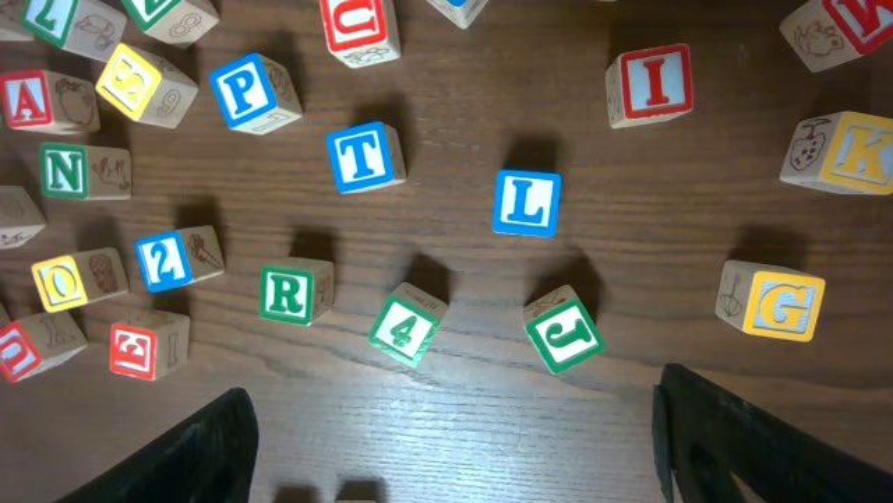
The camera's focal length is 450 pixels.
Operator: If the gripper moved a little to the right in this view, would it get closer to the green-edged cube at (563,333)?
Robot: Yes
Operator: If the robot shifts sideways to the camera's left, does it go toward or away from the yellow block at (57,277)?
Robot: Toward
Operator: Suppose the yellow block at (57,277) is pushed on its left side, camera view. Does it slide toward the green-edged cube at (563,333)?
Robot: Yes
